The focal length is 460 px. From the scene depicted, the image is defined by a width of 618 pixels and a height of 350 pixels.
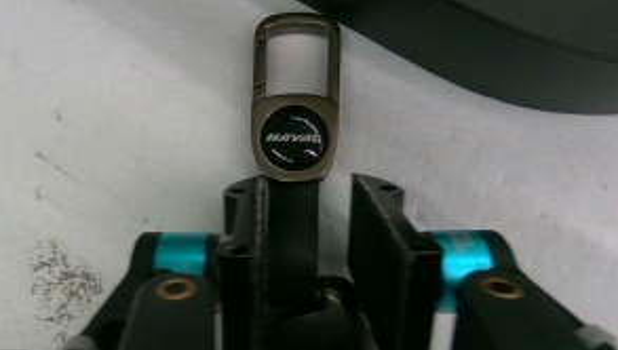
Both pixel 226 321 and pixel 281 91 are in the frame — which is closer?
pixel 226 321

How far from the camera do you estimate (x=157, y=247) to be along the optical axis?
76mm

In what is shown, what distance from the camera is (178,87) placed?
0.117 metres

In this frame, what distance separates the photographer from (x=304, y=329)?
0.081 metres

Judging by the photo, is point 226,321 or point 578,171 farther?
point 578,171

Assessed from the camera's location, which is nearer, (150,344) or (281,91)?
(150,344)

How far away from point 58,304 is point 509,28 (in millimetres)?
118

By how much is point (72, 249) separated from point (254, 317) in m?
0.065

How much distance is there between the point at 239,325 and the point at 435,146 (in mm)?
70

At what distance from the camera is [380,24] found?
0.362 ft

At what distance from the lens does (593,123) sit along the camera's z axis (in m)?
0.119

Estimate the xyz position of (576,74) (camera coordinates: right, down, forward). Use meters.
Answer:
(0.052, -0.020, 0.097)

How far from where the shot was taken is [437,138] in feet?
0.385

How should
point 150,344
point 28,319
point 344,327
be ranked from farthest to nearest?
point 28,319, point 344,327, point 150,344

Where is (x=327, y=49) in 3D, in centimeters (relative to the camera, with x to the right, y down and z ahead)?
(0.4, -3.2, 11.9)

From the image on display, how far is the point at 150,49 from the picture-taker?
0.388 feet

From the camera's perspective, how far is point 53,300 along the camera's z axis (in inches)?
4.27

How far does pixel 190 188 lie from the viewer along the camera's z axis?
0.114m

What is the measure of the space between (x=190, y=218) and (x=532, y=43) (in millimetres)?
82

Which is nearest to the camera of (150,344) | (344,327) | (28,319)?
(150,344)

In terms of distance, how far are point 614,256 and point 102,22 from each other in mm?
140

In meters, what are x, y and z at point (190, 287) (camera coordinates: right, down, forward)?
(-0.017, 0.016, 0.065)
